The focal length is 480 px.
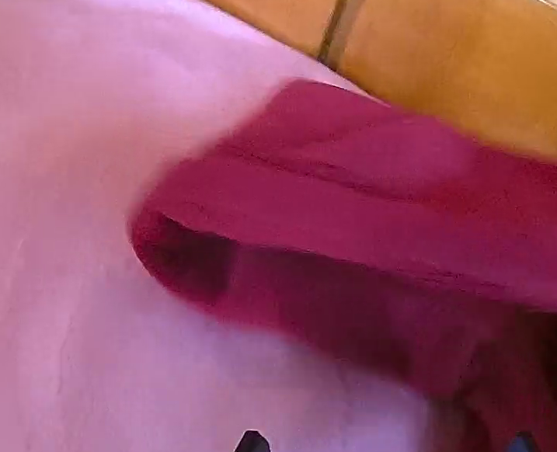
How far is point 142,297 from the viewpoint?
172 millimetres

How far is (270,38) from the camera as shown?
451 millimetres

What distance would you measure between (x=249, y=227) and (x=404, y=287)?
0.060 metres

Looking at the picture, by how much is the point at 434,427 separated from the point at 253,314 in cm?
7.7

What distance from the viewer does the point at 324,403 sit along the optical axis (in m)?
0.153

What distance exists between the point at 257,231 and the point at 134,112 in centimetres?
17.1

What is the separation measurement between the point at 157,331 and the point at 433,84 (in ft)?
1.131

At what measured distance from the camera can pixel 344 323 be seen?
16.9 centimetres

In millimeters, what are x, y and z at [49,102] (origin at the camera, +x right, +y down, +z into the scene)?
(-144, -80, 268)

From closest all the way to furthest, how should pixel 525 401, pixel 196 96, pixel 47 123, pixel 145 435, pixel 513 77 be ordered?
pixel 145 435 < pixel 525 401 < pixel 47 123 < pixel 196 96 < pixel 513 77

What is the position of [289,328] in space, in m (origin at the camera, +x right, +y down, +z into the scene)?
(0.004, 0.037, 0.171)

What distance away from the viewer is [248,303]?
0.172 m

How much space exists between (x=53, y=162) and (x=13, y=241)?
5.7 centimetres

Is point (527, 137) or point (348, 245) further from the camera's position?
point (527, 137)

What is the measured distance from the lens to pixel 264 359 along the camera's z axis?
6.40 inches

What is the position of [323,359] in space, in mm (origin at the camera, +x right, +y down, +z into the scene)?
(16, 48, 168)

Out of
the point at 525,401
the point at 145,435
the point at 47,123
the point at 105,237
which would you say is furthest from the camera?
the point at 47,123

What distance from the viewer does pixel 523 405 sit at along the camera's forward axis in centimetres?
15.8

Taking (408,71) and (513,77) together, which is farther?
(408,71)

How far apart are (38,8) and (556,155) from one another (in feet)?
1.647

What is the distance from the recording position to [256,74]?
14.37 inches

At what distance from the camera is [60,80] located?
0.293 metres
